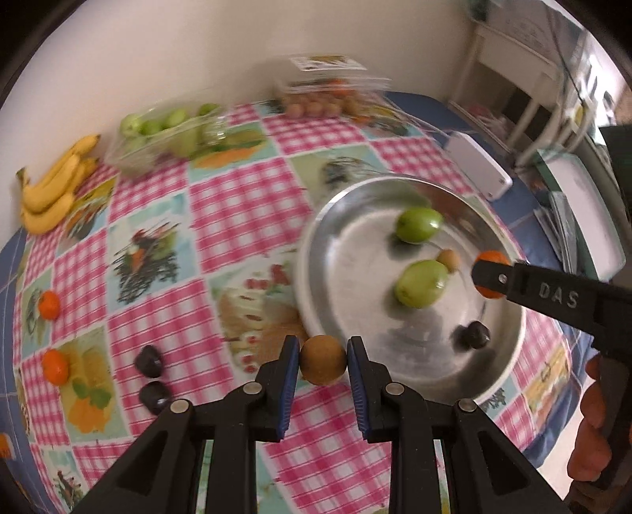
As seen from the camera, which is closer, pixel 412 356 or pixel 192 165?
pixel 412 356

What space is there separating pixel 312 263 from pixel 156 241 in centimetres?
16.9

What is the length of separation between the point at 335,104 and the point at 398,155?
0.13m

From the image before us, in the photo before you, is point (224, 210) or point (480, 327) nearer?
point (480, 327)

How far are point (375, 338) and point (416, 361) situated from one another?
0.04 metres

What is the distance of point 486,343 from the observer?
175mm

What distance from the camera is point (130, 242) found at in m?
0.21

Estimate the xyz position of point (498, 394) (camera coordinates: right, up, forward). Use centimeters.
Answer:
(17.5, -11.4, 17.0)

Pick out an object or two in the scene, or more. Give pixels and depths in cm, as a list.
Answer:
- round brown fruit (323, 365): 11.2 cm
- dark fruit (471, 335): 18.2 cm

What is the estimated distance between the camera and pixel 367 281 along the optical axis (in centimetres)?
21.0

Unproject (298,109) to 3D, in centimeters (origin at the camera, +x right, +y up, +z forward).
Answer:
(-3.2, 25.2, 29.9)

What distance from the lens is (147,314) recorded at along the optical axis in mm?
179

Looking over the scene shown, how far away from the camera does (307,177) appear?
255 mm

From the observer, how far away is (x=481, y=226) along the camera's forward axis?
22.2 cm

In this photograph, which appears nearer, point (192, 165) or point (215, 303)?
point (215, 303)

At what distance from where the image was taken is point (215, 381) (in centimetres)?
16.5

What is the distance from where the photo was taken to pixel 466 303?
210 millimetres

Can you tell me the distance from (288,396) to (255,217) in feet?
0.61
